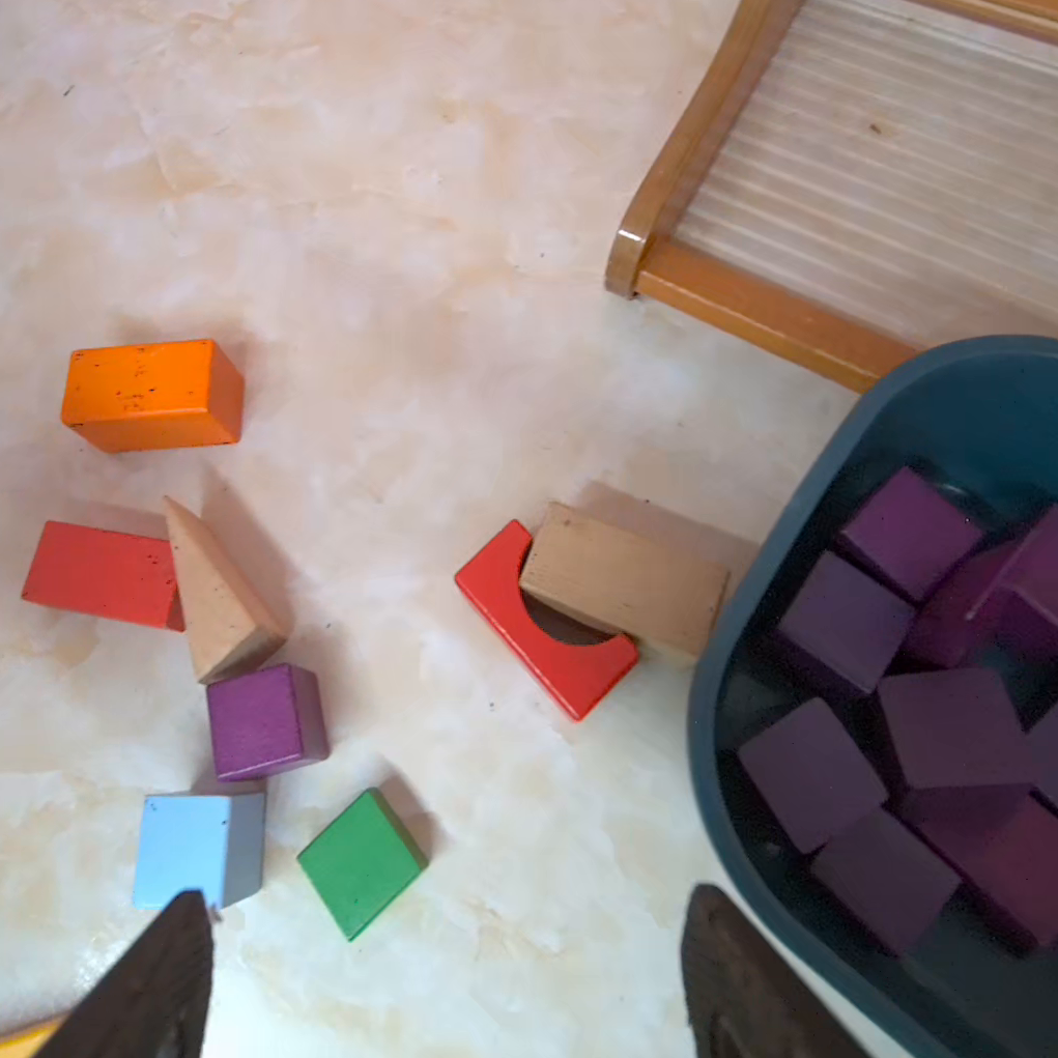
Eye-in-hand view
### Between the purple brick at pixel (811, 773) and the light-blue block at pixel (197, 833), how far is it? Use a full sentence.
A straight line from the light-blue block at pixel (197, 833) to the purple brick at pixel (811, 773) would be 18.1 centimeters long.

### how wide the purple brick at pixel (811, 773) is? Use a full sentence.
The purple brick at pixel (811, 773) measures 2.9 centimeters across.

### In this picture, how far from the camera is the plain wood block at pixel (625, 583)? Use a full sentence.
The plain wood block at pixel (625, 583) sits 21.9 centimeters from the camera.

